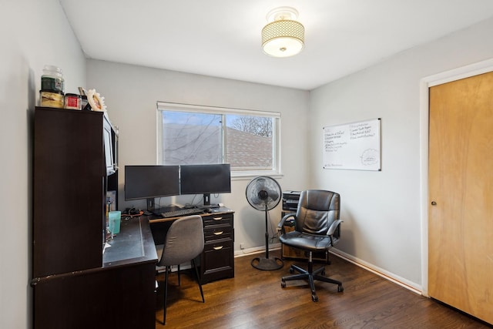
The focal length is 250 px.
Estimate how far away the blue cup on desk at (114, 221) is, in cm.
203.5
